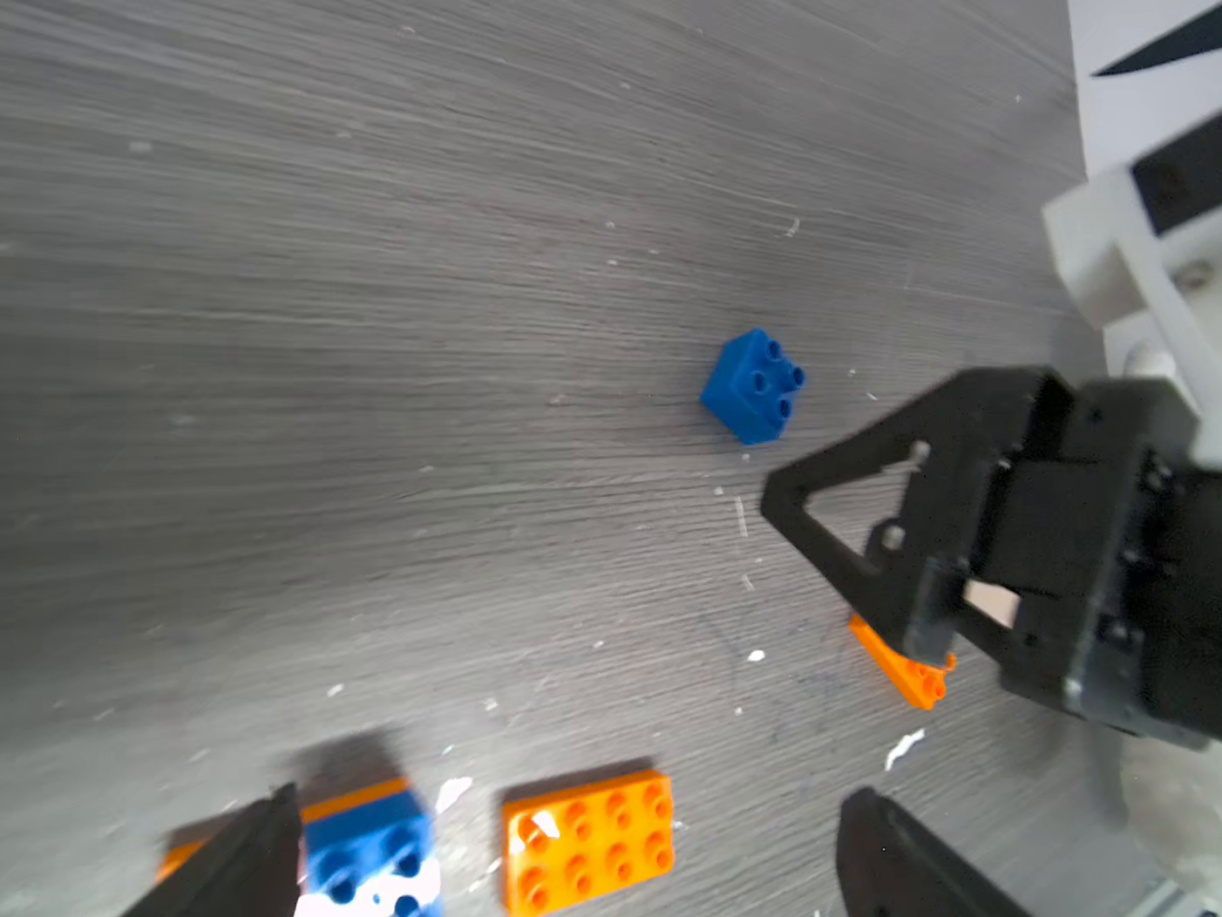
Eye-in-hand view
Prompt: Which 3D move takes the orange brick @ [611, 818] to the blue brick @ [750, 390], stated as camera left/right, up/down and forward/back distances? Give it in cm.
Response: 6 cm to the right, 14 cm up, 3 cm forward

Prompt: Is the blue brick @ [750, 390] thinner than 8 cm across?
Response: yes

